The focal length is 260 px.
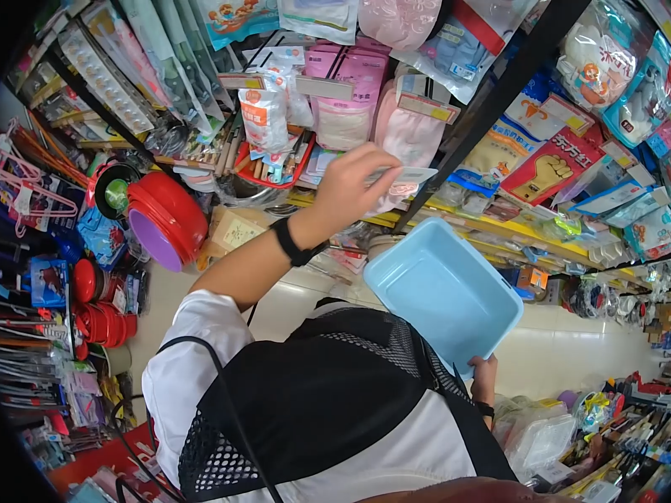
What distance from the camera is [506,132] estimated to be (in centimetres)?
38.8

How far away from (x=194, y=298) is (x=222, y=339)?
123 mm

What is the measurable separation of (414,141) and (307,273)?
1.023m

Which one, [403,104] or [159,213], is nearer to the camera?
[403,104]

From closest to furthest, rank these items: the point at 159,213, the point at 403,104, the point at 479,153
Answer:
the point at 403,104
the point at 479,153
the point at 159,213

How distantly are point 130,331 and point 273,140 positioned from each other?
62.47 inches

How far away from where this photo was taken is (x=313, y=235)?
331 millimetres

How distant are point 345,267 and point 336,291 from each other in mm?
184

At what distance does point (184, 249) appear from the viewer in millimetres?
1136

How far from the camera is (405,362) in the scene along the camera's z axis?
0.285 metres

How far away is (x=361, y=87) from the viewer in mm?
483

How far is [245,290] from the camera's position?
332 mm

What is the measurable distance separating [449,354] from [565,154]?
0.564 m

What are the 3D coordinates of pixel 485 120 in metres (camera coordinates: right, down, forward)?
(0.260, -0.232, 0.354)

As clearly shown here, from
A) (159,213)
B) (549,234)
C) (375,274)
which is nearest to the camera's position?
(375,274)

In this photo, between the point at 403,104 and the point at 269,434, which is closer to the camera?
the point at 269,434

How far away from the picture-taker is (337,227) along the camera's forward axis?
32.3 cm

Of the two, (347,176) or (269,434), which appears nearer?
(269,434)

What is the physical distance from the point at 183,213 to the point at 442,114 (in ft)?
3.906

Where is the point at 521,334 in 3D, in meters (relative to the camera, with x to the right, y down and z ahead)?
(1.291, 0.606, 1.396)

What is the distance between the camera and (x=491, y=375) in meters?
0.446

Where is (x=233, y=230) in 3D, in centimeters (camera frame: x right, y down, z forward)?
(-53.3, -10.2, 126.3)

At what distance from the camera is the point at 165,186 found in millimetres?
1079
